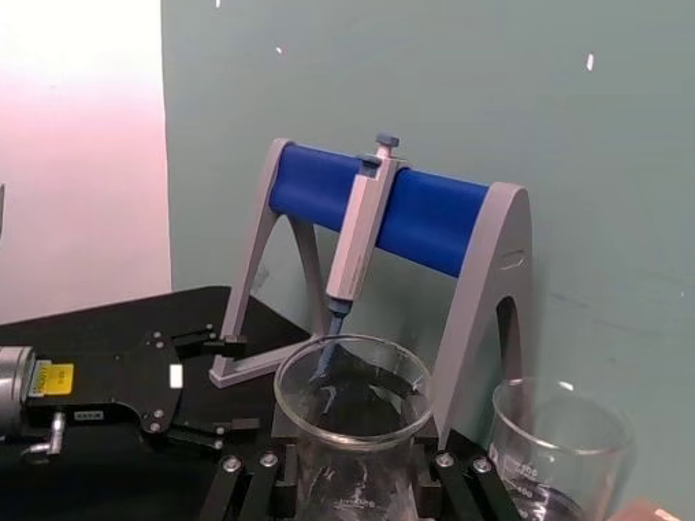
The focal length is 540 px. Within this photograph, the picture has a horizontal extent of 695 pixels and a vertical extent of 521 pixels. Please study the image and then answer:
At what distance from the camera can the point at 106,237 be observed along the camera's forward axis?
103.2cm

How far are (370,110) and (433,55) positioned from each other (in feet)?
0.33

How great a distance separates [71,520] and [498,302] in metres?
0.36

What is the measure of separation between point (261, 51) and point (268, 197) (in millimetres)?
283

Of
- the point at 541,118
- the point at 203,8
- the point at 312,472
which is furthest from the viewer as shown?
the point at 203,8

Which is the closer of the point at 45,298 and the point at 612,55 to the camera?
the point at 612,55

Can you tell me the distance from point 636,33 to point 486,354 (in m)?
0.29

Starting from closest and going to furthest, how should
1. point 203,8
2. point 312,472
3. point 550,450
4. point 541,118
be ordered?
point 312,472 → point 550,450 → point 541,118 → point 203,8

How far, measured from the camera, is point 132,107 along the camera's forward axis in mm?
984

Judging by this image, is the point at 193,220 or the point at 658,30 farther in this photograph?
the point at 193,220

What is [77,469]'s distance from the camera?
0.45 metres

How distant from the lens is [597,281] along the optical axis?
42.1 cm

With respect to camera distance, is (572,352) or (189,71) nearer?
(572,352)

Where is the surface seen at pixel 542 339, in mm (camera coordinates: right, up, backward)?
(166, -67, -466)

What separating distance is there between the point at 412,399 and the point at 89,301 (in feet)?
3.40

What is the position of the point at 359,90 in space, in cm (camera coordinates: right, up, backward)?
(1.3, 18.9, -59.4)

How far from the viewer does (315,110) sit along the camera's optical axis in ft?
2.17

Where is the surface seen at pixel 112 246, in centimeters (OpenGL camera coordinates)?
(-46.5, 2.7, -104.7)

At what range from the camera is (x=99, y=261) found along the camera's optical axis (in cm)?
104.0

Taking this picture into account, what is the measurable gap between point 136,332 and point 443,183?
480 mm

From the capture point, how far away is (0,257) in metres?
0.94

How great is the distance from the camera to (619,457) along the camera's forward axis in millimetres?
359

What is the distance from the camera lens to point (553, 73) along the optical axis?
41.9 cm
